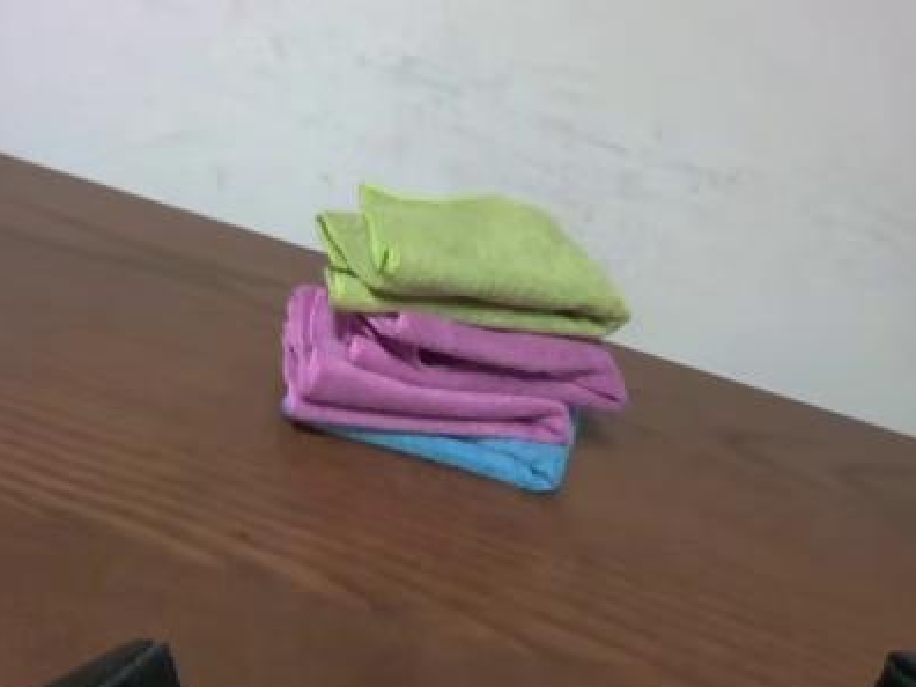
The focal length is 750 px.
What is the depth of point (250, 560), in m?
0.31
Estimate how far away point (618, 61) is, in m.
0.55
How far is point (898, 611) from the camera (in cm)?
42.2
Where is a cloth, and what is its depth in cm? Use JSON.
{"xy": [470, 257], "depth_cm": 38.8}
